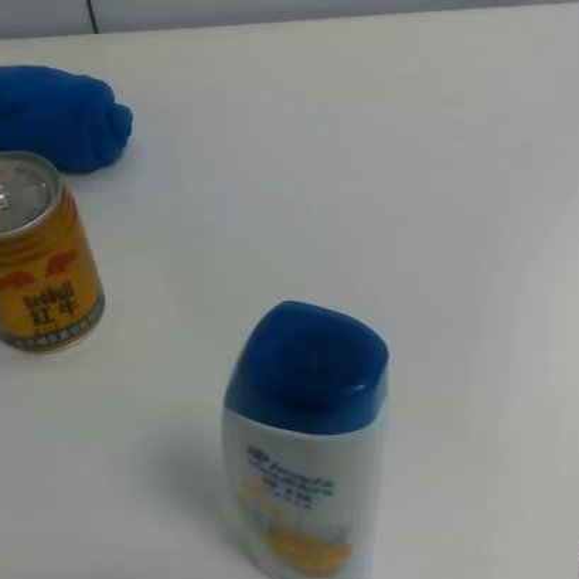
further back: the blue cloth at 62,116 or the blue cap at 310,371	The blue cloth
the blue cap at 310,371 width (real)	5 centimetres
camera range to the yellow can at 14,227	42 centimetres
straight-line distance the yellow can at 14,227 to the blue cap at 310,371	21 centimetres
